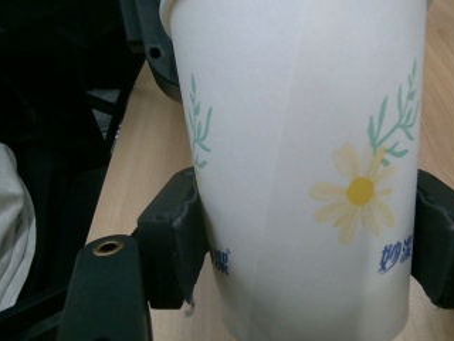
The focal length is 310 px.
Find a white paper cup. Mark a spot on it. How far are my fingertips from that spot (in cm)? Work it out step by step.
Where the fingertips would meet: at (298, 194), depth ≈ 11.2 cm
White paper cup: at (298, 68), depth ≈ 5.8 cm
Forward = object depth − fingertip depth = 5.8 − 11.2 = -5.4 cm
Right of the fingertips ≈ -0.4 cm
Down from the fingertips ≈ -2.8 cm
Distance = √(forward² + right² + down²) = √((-5.4)² + (-0.4)² + (-2.8)²) = 6.1 cm
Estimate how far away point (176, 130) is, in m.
0.30
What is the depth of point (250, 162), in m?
0.07
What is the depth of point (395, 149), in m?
0.07
